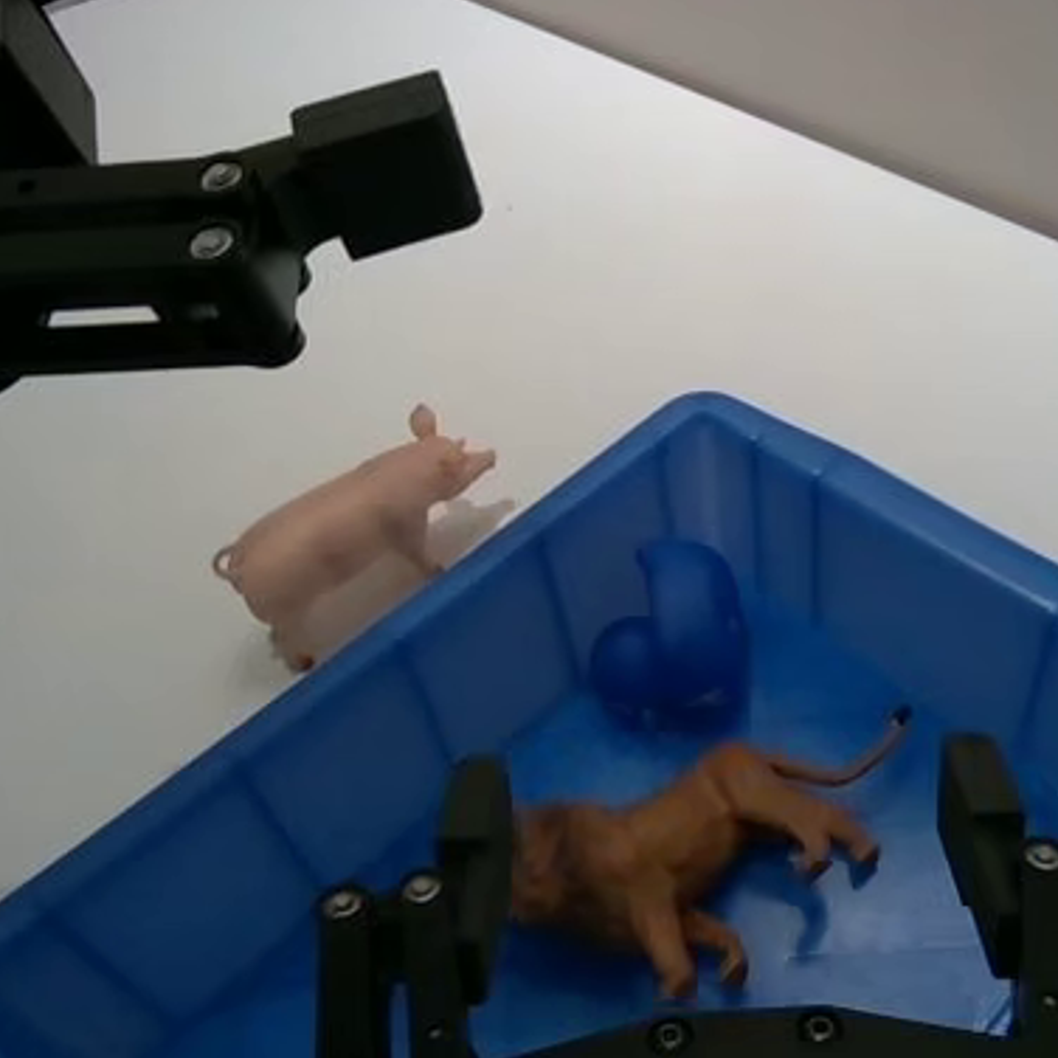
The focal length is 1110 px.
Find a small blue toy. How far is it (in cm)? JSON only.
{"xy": [676, 662], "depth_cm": 31.3}
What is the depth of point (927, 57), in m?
0.498
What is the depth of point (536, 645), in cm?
31.6
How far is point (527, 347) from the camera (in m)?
0.472
